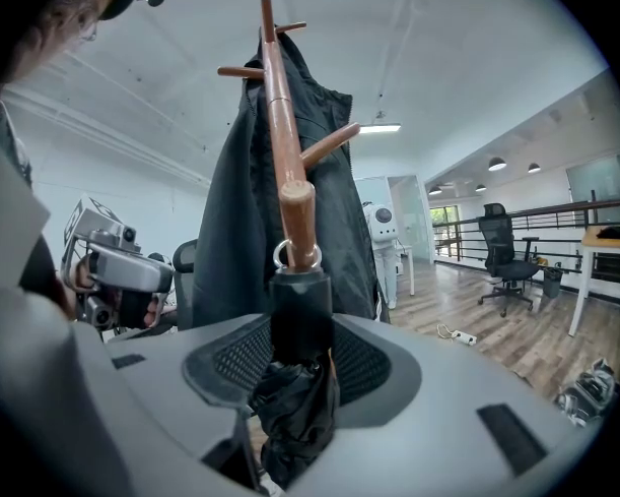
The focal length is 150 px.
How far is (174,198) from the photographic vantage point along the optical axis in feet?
8.147

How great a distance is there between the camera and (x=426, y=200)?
3198mm

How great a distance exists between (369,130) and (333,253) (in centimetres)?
323.8

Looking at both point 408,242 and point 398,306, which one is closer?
point 398,306

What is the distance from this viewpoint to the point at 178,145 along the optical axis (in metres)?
2.167

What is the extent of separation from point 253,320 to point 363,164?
420.1cm

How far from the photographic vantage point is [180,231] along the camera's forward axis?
261.5 cm

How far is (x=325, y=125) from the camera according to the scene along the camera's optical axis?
0.195m

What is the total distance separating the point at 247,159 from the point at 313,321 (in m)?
0.176

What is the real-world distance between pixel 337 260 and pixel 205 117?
3817 millimetres

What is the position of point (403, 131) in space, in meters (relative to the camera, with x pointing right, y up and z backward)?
(2.201, 2.697, -2.720)

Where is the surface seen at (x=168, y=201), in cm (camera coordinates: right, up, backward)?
(-286.4, 92.8, -236.0)

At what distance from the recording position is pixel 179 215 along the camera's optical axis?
2.611 meters

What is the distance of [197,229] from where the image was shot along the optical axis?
309.5cm

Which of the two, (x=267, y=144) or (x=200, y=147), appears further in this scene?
(x=200, y=147)

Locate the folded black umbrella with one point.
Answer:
(298, 402)

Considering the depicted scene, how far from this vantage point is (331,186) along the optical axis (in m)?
0.160

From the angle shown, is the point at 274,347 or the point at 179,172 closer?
the point at 274,347
